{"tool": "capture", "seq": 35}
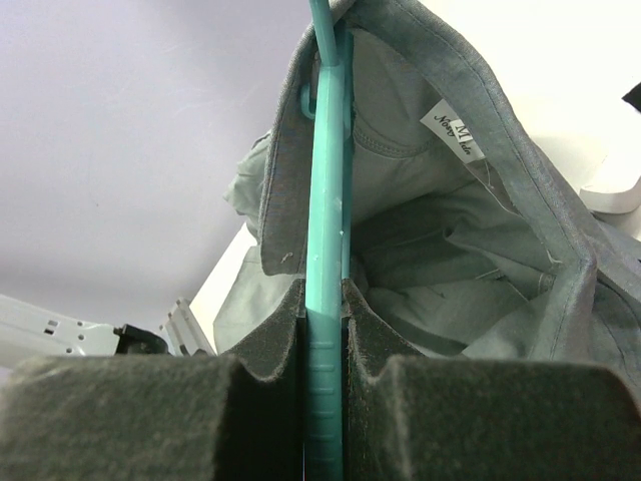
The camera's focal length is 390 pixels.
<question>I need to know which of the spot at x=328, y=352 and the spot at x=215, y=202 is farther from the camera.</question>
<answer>spot at x=215, y=202</answer>
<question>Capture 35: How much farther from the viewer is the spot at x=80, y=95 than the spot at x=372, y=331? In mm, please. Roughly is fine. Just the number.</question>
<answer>512</answer>
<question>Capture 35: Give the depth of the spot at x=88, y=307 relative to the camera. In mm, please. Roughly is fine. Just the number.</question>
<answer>682</answer>
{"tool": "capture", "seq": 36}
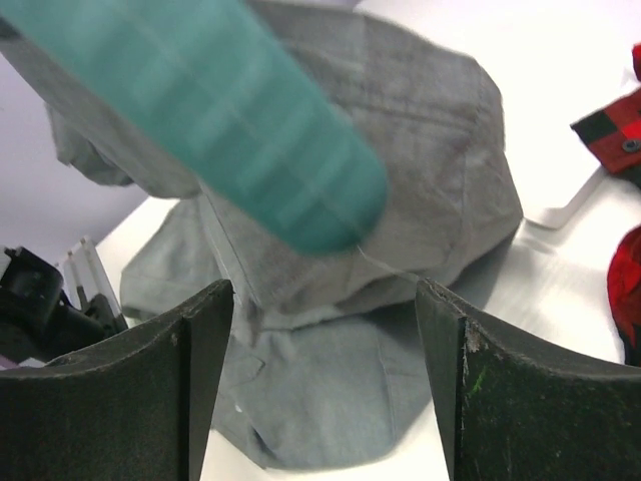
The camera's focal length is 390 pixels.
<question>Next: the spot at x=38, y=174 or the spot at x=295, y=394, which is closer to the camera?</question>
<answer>spot at x=295, y=394</answer>
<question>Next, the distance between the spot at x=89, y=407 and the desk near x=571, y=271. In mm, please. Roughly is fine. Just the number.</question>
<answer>300</answer>
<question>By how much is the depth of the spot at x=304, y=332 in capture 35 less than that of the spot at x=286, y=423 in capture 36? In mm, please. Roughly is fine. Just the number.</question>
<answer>191</answer>
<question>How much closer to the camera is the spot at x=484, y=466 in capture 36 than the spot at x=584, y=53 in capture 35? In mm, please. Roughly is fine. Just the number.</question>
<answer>293</answer>
